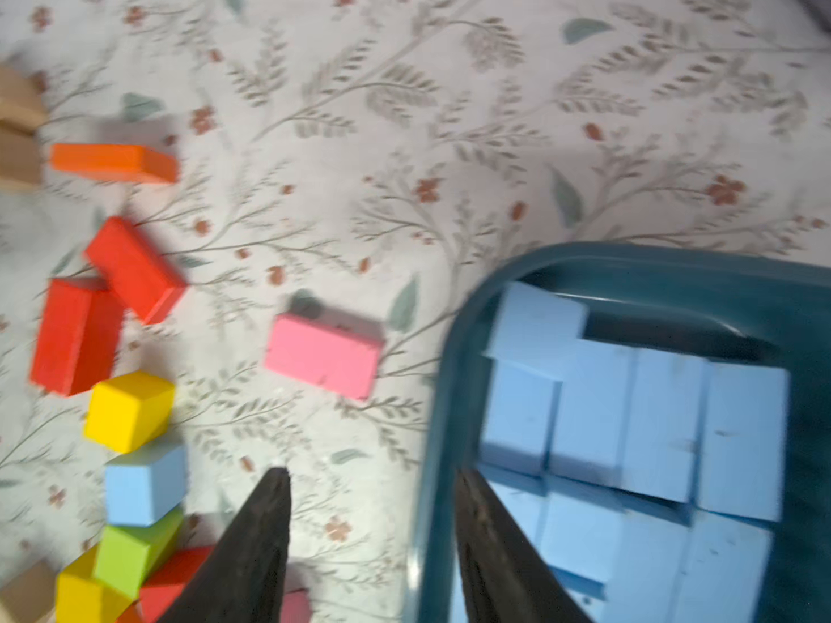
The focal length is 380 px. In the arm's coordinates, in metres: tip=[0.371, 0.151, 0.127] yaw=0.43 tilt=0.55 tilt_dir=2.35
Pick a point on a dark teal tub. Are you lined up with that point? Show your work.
Dark teal tub: at (440, 414)
Going straight down, the gripper lands at: (418, 388)
Offset right in the picture ≈ 0.014 m
Offset up in the picture ≈ 0.007 m, ignoring height (the point only appears below the landing spot because of the viewpoint)
Picture right, in the arm's axes = (cos(yaw), sin(yaw)) = (cos(0.43), sin(0.43)) = (0.909, 0.417)
Picture up, in the arm's axes = (-sin(yaw), cos(yaw)) = (-0.417, 0.909)
Move = offset right * picture right + offset up * picture up = 0.014 * (0.909, 0.417) + 0.007 * (-0.417, 0.909) = (0.010, 0.012) m
Target = tip + move = (0.371, 0.151) + (0.010, 0.012) = (0.381, 0.163) m
Distance to move = sqrt(0.010^2 + 0.012^2) = 0.016 m
Lined up (within 0.02 m)? 0.016 < 0.02, so yes
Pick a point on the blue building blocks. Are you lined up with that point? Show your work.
Blue building blocks: at (645, 414)
Going straight down, the gripper lands at: (418, 388)
Offset right in the picture ≈ 0.101 m
Offset up in the picture ≈ -0.002 m
Picture right, in the arm's axes = (cos(yaw), sin(yaw)) = (cos(0.43), sin(0.43)) = (0.909, 0.417)
Picture up, in the arm's axes = (-sin(yaw), cos(yaw)) = (-0.417, 0.909)
Move = offset right * picture right + offset up * picture up = 0.101 * (0.909, 0.417) + (-0.002) * (-0.417, 0.909) = (0.093, 0.040) m
Target = tip + move = (0.371, 0.151) + (0.093, 0.040) = (0.464, 0.191) m
Distance to move = sqrt(0.093^2 + 0.040^2) = 0.101 m
Lined up (within 0.02 m)? 0.101 >= 0.02, so no
